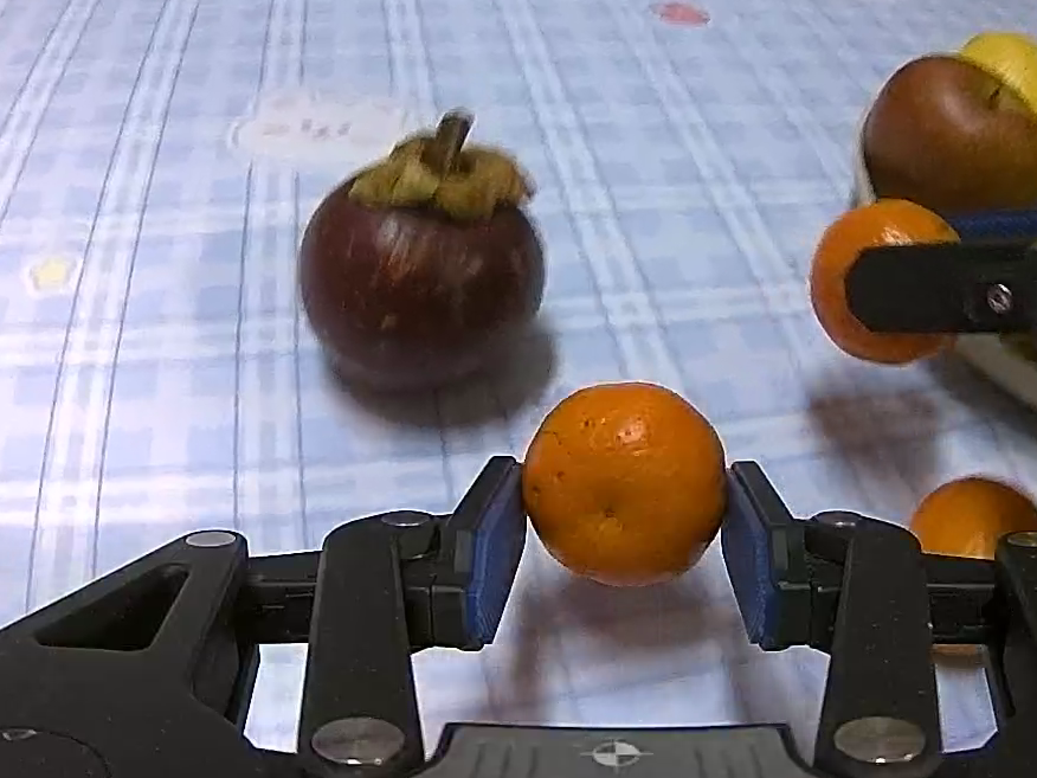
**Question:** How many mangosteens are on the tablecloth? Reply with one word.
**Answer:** One

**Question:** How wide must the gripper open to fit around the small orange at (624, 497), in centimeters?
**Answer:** 3.3 centimeters

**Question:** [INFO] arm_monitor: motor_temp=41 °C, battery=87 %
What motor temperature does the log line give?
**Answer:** The log line gives a motor temperature of 41 °C.

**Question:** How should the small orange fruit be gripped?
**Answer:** Gently, so it isn't squashed.

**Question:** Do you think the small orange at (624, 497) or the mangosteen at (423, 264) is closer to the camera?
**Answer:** The small orange

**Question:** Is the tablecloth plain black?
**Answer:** No, it's blue and white.

